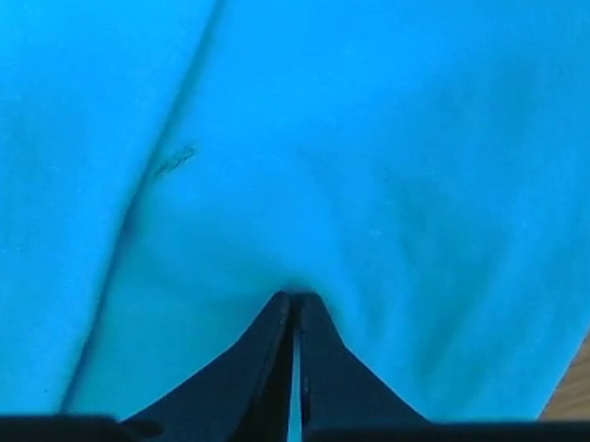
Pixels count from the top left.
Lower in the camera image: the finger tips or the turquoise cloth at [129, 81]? The finger tips.
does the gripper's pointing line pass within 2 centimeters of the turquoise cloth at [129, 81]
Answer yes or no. No.
